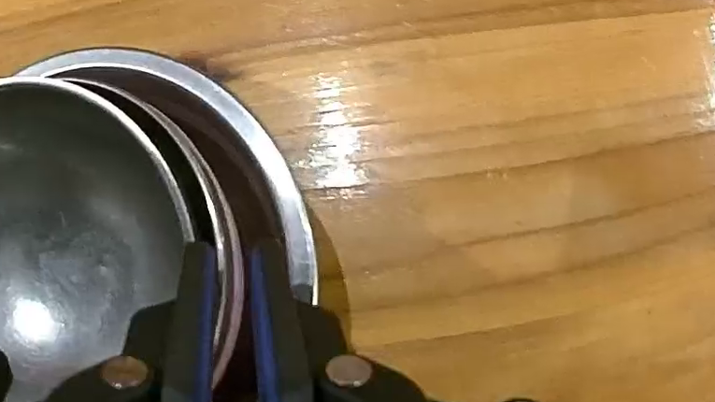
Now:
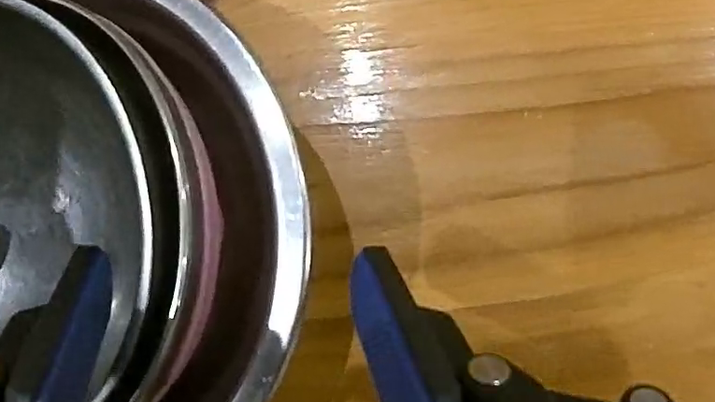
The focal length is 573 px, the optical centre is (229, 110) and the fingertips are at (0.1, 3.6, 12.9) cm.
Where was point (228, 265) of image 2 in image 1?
[250, 303]
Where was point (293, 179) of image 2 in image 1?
[303, 235]
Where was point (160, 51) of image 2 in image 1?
[189, 129]
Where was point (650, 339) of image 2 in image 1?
[605, 359]
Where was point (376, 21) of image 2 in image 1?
[365, 100]
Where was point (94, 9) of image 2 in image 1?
[133, 93]
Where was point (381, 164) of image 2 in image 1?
[369, 220]
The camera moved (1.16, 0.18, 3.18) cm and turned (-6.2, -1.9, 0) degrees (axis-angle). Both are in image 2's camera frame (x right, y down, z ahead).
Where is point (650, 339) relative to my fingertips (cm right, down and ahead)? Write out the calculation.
In image 1: (605, 359)
Lens distortion: too large to triangulate
Depth by eye ≈ 12.5 cm
Right of the camera ≈ 12.4 cm
Down from the camera ≈ 6.8 cm
Offset = (right, down, depth) - fingertips = (12.4, 6.8, 12.5) - (0.1, 3.6, 12.9) = (12.3, 3.2, -0.4) cm
Is that point where the fingertips would close? no
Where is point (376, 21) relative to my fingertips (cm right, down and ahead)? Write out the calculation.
In image 1: (365, 100)
Lens distortion: too large to triangulate
Depth by eye ≈ 17.4 cm
Right of the camera ≈ 4.6 cm
Down from the camera ≈ -2.8 cm
Offset = (right, down, depth) - fingertips = (4.6, -2.8, 17.4) - (0.1, 3.6, 12.9) = (4.5, -6.4, 4.5) cm
Is that point where the fingertips would close? no
